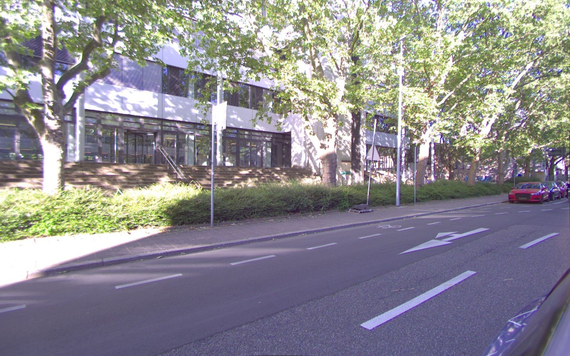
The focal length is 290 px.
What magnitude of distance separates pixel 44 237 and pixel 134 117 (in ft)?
64.2

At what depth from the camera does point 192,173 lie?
16622mm

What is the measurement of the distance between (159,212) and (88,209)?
164cm

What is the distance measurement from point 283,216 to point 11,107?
18341 mm

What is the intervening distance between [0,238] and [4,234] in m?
0.09

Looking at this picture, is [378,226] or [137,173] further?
[137,173]

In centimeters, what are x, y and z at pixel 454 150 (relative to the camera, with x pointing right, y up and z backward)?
(2744, 365, -4651)

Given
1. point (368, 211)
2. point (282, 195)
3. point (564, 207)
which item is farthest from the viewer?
point (564, 207)

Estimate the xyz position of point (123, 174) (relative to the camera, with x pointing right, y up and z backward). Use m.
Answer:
(-7.58, -0.02, -14.20)

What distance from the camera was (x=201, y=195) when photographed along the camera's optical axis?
364 inches

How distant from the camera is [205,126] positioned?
91.1 feet

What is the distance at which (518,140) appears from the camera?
114 feet

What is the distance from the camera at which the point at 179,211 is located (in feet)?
27.9

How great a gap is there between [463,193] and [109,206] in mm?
22252

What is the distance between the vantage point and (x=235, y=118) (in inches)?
951

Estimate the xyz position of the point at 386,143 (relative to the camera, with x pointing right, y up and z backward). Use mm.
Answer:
(13600, 3866, -38031)

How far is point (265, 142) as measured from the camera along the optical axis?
27635mm

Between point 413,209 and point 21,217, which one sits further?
point 413,209

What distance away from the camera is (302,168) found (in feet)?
76.4

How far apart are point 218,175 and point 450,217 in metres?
11.9

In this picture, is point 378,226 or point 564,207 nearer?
point 378,226

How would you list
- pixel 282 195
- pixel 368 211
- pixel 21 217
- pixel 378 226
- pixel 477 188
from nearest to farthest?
pixel 21 217 < pixel 378 226 < pixel 282 195 < pixel 368 211 < pixel 477 188

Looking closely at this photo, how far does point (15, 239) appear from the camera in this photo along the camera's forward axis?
242 inches
